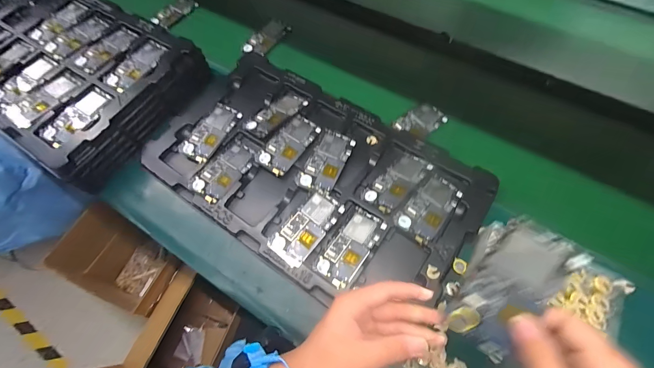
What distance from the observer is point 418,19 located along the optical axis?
40.85 inches

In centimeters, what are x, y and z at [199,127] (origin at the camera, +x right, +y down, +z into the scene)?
(-24.1, -10.6, 57.9)

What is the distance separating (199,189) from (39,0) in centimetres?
64.5

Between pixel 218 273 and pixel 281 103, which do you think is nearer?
pixel 218 273

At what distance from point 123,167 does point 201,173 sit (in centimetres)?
15.6

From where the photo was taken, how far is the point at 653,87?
2.526ft

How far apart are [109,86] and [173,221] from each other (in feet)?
0.92

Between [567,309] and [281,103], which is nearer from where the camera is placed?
[567,309]

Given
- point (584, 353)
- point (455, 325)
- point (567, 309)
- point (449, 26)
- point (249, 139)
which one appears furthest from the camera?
point (449, 26)

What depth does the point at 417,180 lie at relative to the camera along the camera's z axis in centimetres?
51.2

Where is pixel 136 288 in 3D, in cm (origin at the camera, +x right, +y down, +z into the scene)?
(-69.4, 38.1, 110.6)

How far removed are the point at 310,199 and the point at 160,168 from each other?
0.27m

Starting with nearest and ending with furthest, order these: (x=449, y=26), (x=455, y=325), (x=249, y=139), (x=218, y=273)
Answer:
(x=455, y=325)
(x=218, y=273)
(x=249, y=139)
(x=449, y=26)

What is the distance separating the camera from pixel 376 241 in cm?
47.4

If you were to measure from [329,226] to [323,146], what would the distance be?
149mm

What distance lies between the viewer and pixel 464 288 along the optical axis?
1.001 ft

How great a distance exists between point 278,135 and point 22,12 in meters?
0.66

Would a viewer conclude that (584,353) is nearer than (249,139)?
Yes

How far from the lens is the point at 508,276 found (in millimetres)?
285

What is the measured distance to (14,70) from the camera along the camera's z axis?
0.60 m

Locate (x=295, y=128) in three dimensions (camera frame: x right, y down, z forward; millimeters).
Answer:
(-58, -102, 571)

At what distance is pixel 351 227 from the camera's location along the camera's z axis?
49.5 centimetres

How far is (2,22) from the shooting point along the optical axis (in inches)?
26.65
